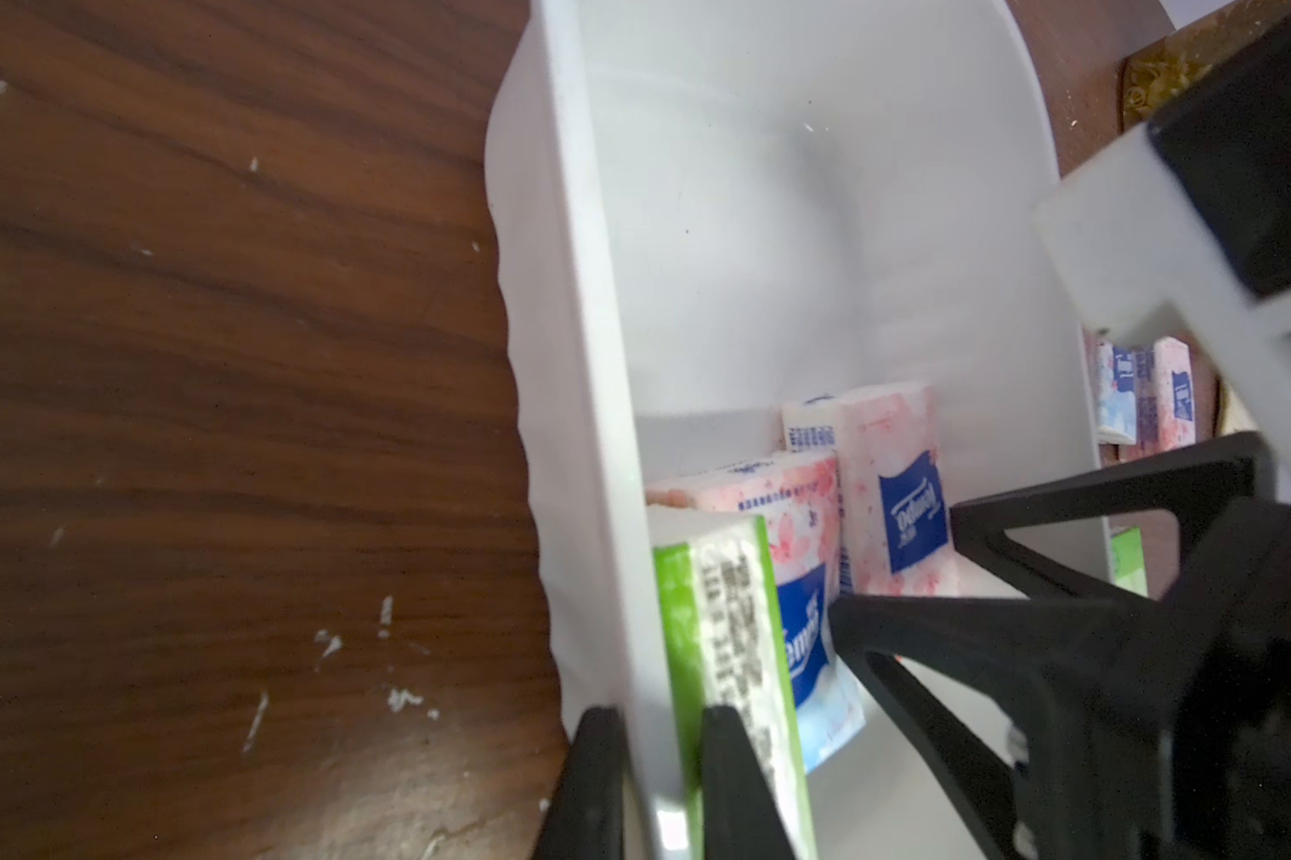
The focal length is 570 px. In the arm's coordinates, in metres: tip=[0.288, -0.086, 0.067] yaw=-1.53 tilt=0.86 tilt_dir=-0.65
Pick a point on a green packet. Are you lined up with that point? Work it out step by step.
Green packet: pixel (711, 550)
Where the gripper would land if lowered vertically: (567, 656)
Gap right in the picture ≈ 0.007 m
Gap up in the picture ≈ 0.024 m
Picture right, in the arm's axes = (cos(yaw), sin(yaw)) = (cos(-1.53), sin(-1.53)) = (0.041, -0.999)
Picture up, in the arm's axes = (-sin(yaw), cos(yaw)) = (0.999, 0.041)
Move = gap right × picture right + gap up × picture up = 0.007 × (0.041, -0.999) + 0.024 × (0.999, 0.041) = (0.024, -0.006) m
Target = tip + move = (0.288, -0.086) + (0.024, -0.006) = (0.312, -0.092) m
Length of the move = √(0.024² + (-0.006)²) = 0.025 m
Lined up (within 0.02 m)? 0.025 ≥ 0.02, so no
